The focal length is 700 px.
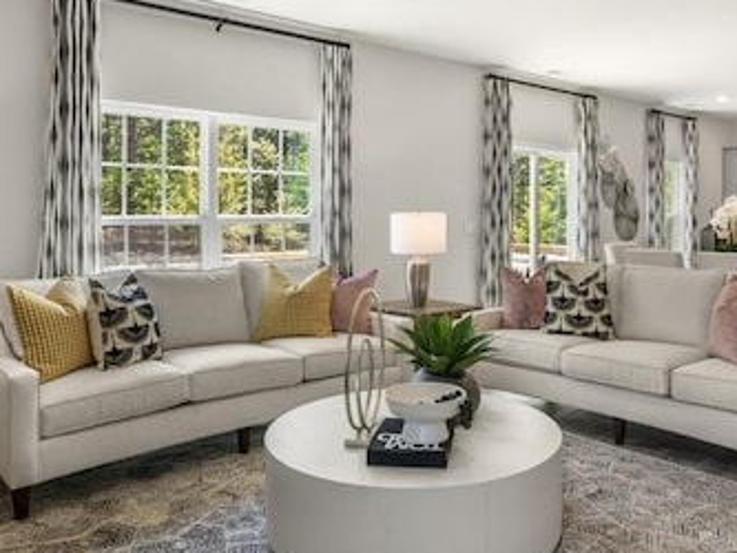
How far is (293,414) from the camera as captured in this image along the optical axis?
10.0ft

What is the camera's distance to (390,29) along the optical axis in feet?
17.2

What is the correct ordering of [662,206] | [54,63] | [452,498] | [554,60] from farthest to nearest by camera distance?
[662,206] > [554,60] > [54,63] > [452,498]

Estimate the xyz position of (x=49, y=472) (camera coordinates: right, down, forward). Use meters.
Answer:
(-1.35, 0.83, 3.14)

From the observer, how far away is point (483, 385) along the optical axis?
4576mm

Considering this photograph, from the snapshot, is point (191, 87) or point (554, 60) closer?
point (191, 87)

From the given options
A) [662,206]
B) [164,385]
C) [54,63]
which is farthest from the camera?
[662,206]

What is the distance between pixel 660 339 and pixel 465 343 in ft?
5.69

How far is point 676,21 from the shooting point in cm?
484

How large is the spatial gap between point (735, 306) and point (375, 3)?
2915mm

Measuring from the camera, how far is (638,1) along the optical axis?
4.42 meters

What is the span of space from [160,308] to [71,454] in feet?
3.27

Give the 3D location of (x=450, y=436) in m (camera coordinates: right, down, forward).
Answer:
(0.32, 0.60, 2.67)

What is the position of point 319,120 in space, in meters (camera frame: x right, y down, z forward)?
(-0.36, -1.20, 5.37)

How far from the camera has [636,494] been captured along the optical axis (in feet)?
10.3

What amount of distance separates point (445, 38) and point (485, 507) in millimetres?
4133

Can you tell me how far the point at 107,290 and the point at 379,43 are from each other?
10.1ft

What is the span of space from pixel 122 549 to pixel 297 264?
2252mm

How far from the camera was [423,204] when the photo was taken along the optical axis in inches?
239

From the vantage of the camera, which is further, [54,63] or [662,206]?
[662,206]

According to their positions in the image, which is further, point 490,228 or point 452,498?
point 490,228

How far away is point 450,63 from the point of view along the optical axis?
20.5 ft

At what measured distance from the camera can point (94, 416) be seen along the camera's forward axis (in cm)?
325
